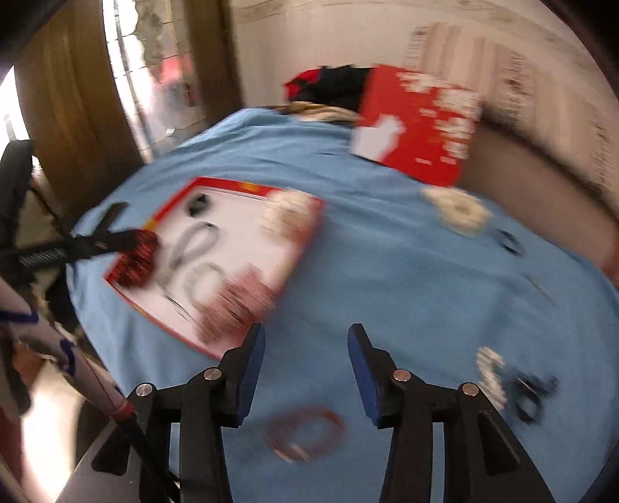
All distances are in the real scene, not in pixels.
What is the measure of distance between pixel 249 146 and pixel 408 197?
405 mm

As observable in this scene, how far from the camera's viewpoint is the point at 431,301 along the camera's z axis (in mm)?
266

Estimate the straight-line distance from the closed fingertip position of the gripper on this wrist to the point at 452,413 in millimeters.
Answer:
87

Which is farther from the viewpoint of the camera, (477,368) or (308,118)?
(308,118)

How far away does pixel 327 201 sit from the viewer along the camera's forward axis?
15.09 inches

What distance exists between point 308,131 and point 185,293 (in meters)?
0.496

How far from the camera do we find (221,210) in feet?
1.220

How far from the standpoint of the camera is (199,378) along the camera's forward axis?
0.071 m

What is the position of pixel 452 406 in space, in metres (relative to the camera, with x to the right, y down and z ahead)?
(0.051, 0.048, 0.061)

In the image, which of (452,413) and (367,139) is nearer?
(452,413)

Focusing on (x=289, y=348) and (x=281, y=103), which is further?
(x=281, y=103)

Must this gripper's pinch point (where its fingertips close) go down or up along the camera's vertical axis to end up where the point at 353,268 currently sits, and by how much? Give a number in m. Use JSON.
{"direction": "up", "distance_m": 0.036}

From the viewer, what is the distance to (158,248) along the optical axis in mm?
318

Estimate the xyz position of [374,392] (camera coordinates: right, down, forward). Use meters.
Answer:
(0.025, 0.045, 0.075)

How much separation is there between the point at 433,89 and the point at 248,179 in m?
0.420

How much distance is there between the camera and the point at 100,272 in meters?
0.315

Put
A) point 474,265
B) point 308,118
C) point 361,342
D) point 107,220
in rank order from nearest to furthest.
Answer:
point 361,342 → point 474,265 → point 107,220 → point 308,118

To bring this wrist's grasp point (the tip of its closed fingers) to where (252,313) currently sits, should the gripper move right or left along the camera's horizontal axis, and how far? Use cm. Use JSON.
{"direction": "left", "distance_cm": 5.1}

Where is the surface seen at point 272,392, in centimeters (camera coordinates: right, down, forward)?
(-3.3, 12.2, 21.1)

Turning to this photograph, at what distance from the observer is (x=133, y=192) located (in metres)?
0.456

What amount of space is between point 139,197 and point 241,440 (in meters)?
0.529

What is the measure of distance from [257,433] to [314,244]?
24.6 cm

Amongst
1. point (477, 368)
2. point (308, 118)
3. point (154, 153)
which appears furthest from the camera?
point (154, 153)

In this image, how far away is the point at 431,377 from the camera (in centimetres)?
21.2

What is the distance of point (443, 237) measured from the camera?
328mm

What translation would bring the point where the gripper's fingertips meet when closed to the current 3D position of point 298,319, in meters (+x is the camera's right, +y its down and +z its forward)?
(-0.009, 0.021, 0.133)

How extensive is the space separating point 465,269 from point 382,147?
12.17 inches
